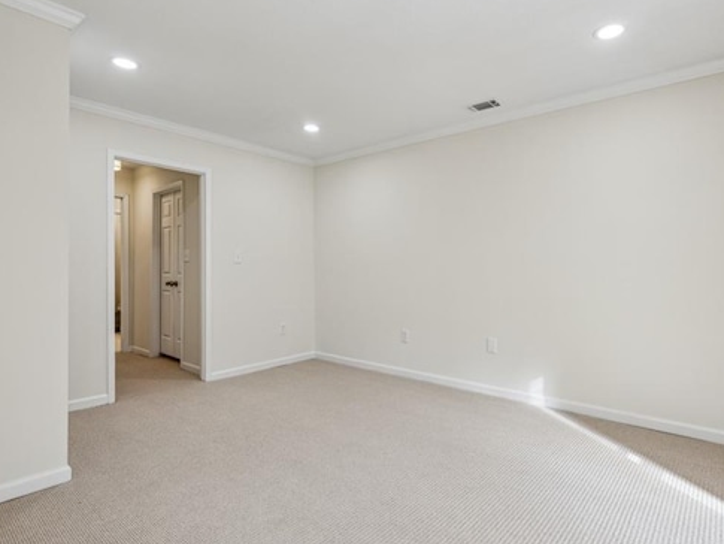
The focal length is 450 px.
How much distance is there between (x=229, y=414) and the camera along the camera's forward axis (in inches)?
140

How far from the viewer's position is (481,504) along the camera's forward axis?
2.14m

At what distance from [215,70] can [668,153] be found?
3110 millimetres

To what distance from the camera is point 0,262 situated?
2292mm

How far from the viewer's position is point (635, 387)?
3.10 meters

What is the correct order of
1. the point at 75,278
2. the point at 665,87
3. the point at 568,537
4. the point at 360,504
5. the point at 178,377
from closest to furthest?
the point at 568,537 → the point at 360,504 → the point at 665,87 → the point at 75,278 → the point at 178,377

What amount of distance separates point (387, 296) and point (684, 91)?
3.07 metres

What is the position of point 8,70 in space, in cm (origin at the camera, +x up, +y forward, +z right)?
(97, 231, -170)

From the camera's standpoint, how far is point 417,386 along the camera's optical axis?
4301 millimetres

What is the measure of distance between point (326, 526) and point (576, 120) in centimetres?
324

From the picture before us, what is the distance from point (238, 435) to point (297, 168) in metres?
3.29

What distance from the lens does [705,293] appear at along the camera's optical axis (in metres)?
2.79

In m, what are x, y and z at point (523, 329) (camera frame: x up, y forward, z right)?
(-0.48, 3.73, 1.37)

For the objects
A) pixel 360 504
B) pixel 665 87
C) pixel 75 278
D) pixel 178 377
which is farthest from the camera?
pixel 178 377

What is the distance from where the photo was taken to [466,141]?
4.13m

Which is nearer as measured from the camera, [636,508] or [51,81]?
[636,508]

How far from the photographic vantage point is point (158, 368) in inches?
205

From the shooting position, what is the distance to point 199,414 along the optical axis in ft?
11.7

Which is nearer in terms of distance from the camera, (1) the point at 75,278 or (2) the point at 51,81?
(2) the point at 51,81

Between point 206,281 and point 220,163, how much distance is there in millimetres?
1203

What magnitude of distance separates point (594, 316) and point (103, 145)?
419cm

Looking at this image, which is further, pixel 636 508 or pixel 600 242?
pixel 600 242

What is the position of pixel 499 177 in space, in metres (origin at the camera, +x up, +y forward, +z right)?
(0.83, 3.89, 1.21)
